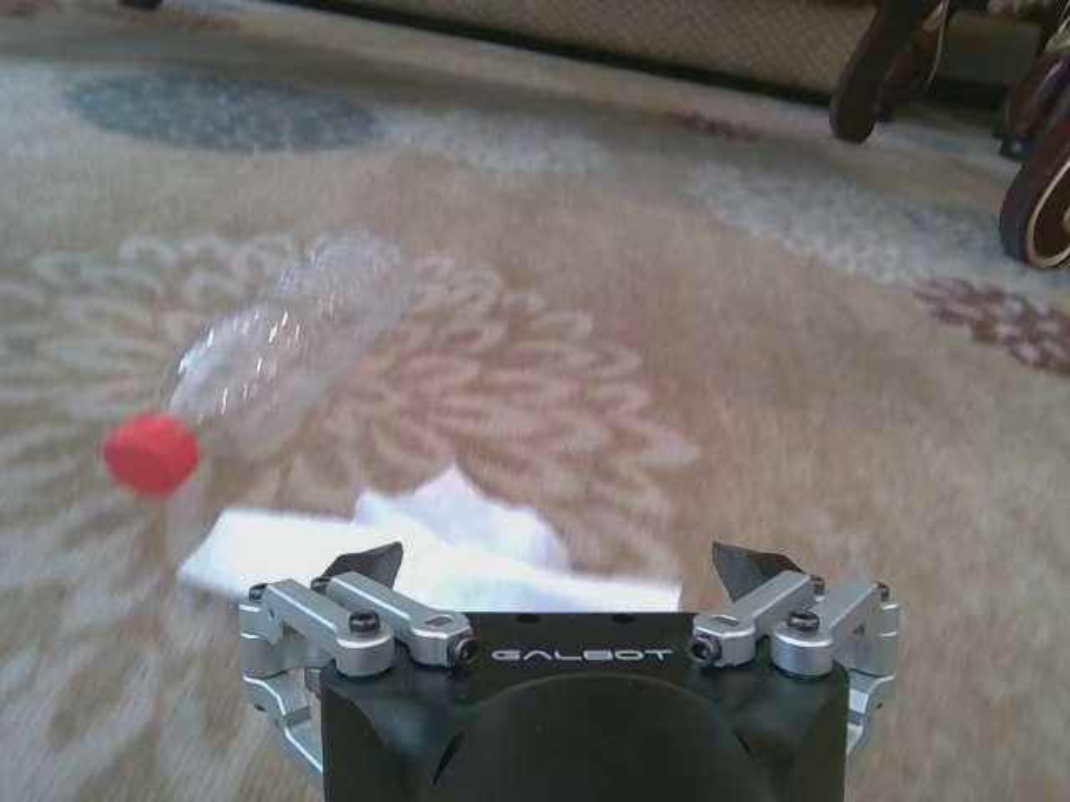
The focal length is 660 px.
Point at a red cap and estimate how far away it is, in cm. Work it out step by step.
Position in the image: (151, 455)
Edge pixels: (122, 482), (181, 423)
Apparent span = sqrt((181 - 122)^2 + (482 - 423)^2) = 83 px
Physical span: about 3.3 cm
Depth = focal length * physical span / apparent span = 660 * 3.3 / 83 = 26.2 cm
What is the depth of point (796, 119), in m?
1.522
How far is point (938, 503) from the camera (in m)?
0.374
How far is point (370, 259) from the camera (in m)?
0.400
